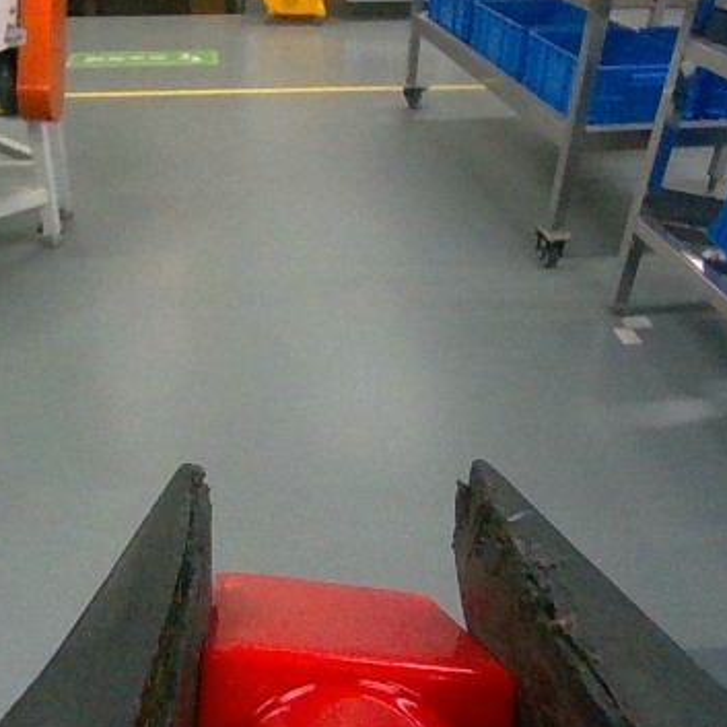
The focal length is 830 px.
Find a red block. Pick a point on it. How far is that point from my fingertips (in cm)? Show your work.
Where the fingertips would meet: pixel (326, 514), depth ≈ 10.1 cm
Red block: pixel (344, 693), depth ≈ 7.6 cm
Forward = object depth − fingertip depth = 7.6 − 10.1 = -2.5 cm
Right of the fingertips ≈ -0.1 cm
Down from the fingertips ≈ 1.1 cm
Distance = √(forward² + right² + down²) = √((-2.5)² + (-0.1)² + 1.1²) = 2.7 cm
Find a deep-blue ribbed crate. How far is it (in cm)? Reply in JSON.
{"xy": [627, 95], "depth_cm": 212.3}
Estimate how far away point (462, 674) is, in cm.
8.0
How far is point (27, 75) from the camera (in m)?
2.031
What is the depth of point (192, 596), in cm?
8.3
